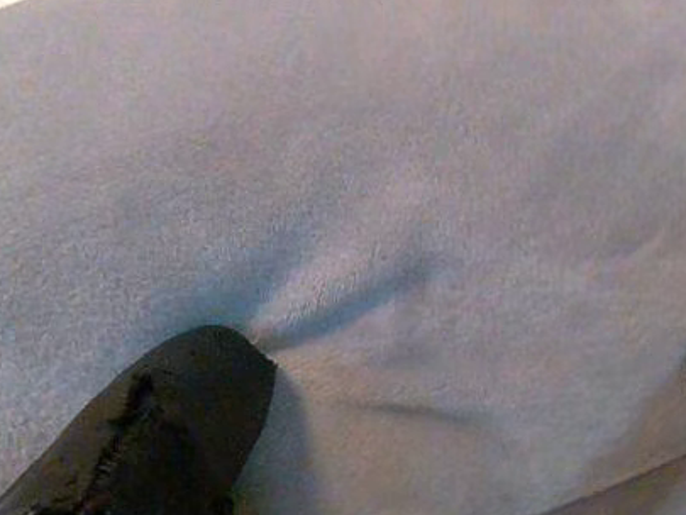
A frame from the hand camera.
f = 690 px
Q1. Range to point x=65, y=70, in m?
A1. 0.12 m.

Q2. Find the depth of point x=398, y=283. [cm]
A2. 11 cm.

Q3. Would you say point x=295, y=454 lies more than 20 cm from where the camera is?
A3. No.

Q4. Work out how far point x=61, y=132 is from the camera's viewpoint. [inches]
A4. 4 in.

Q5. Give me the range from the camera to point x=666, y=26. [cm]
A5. 12 cm.

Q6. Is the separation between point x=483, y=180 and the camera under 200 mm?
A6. Yes.

